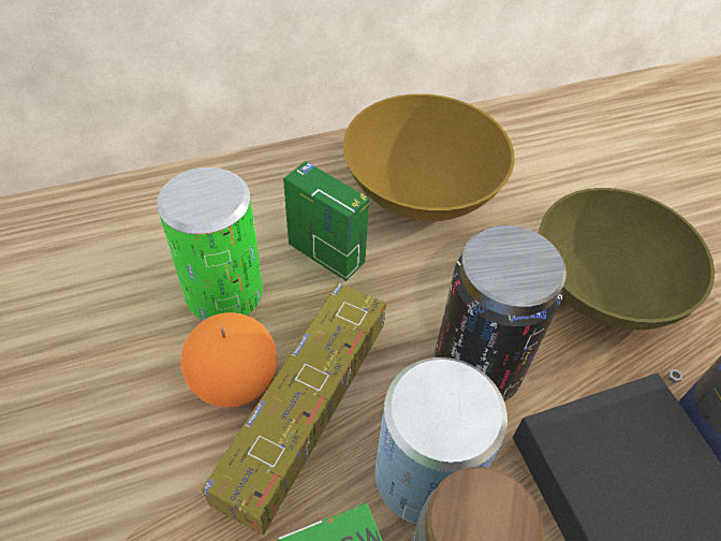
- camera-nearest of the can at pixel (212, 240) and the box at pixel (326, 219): the can
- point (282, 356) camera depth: 20.9 inches
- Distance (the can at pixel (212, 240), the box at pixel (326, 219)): 4.2 inches
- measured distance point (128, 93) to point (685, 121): 25.2 inches
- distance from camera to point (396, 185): 25.6 inches
